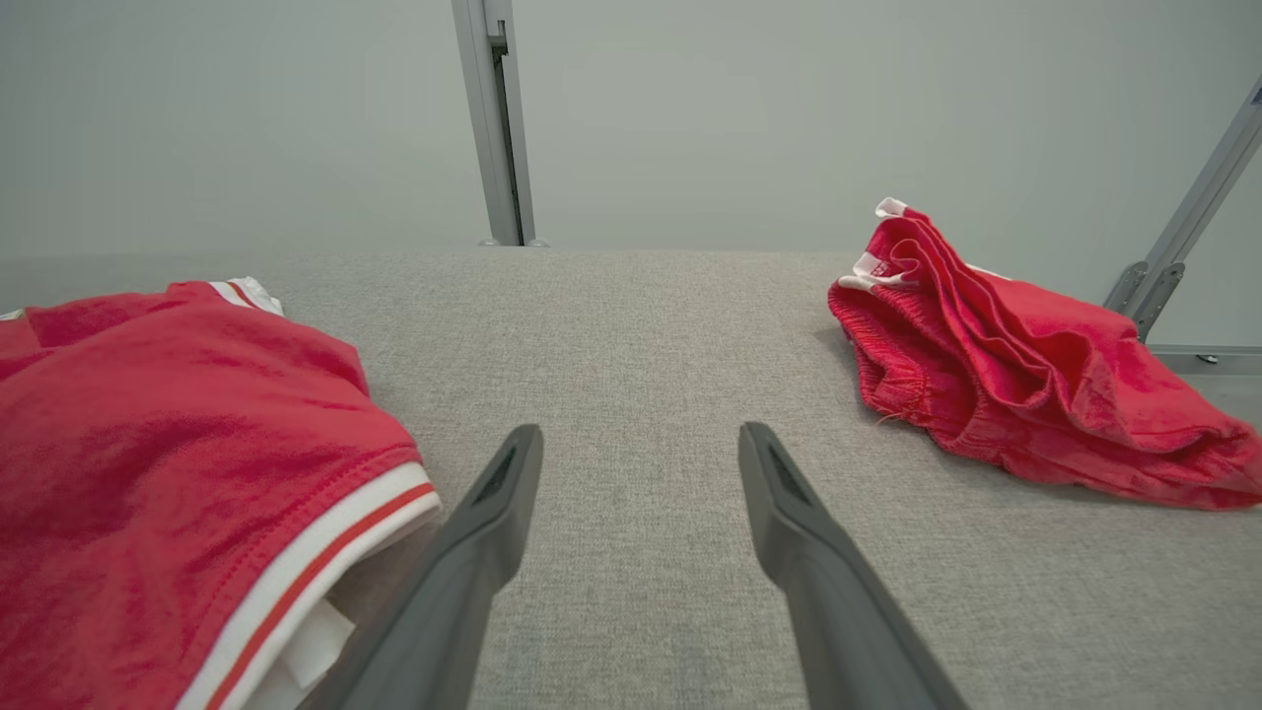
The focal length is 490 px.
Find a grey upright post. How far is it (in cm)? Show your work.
Location: (493, 119)
Endpoints: (472, 125), (522, 119)
Size in pixels = √((522 - 472)² + (125 - 119)²) = 50 px
Real size ≈ 6.6 cm
Depth = focal length × real size / size in pixels = 490 × 6.6 / 50 = 64.7 cm
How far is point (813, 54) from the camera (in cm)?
57.9
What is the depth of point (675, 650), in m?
0.141
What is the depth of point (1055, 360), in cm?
16.8
